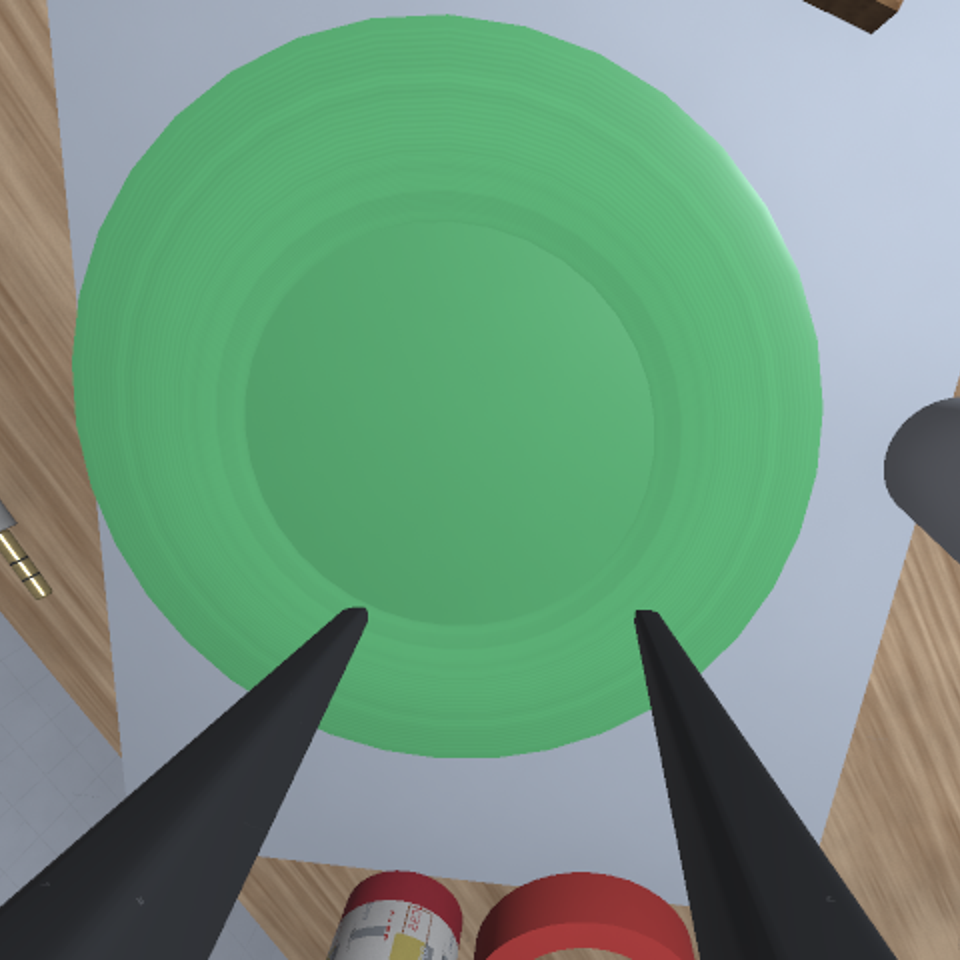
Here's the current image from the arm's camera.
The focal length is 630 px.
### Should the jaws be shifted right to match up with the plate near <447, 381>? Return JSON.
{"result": false}

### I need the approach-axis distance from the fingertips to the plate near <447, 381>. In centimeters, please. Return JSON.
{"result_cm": 11.9}

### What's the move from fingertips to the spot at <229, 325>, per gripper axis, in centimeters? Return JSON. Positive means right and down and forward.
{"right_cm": -10.3, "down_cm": -4.6, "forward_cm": 11.7}

